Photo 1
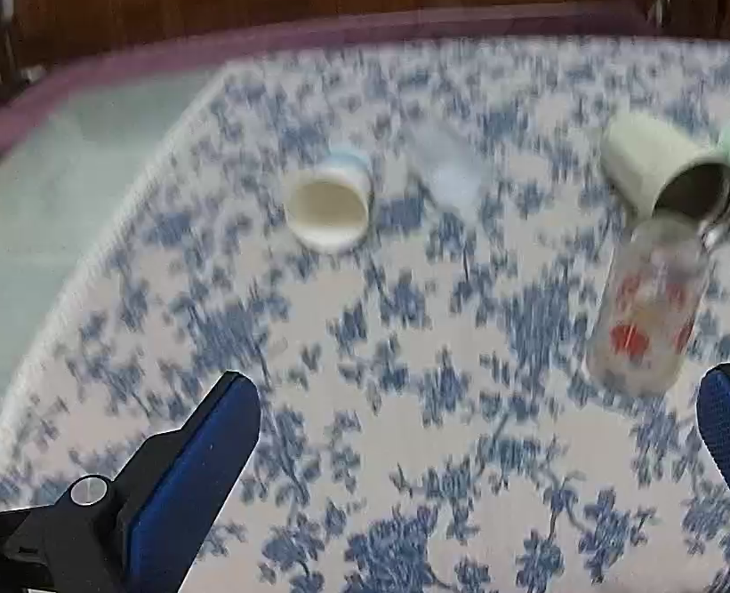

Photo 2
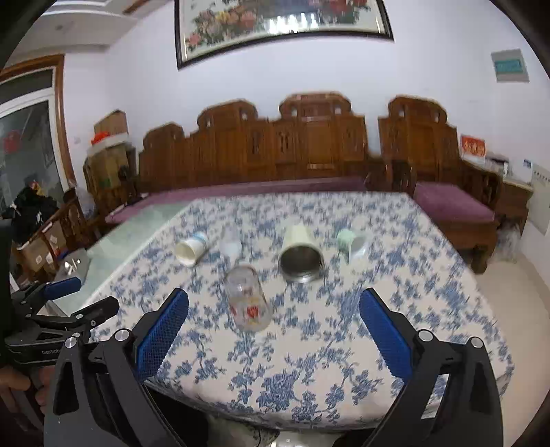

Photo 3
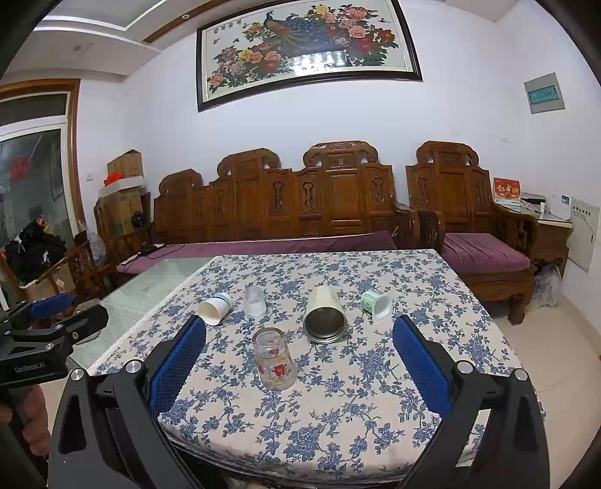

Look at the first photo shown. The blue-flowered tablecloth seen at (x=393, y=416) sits 338 mm from the camera.
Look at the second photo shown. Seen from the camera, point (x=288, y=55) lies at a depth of 1175 mm.
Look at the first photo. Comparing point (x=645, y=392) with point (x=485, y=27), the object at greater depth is point (x=485, y=27).
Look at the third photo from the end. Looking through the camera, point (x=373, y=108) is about 651 mm away.
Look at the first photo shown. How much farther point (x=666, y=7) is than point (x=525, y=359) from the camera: 667 mm.
